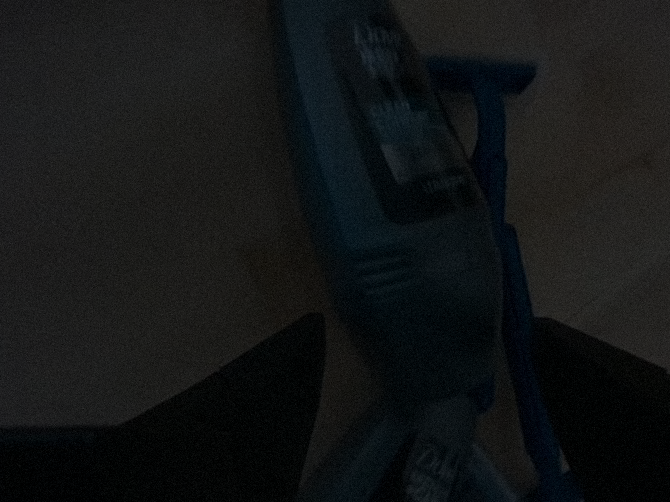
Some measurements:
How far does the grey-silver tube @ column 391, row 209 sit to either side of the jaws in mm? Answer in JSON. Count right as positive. {"right_mm": -9}
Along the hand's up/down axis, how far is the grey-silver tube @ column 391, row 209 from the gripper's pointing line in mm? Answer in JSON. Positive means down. {"down_mm": -30}
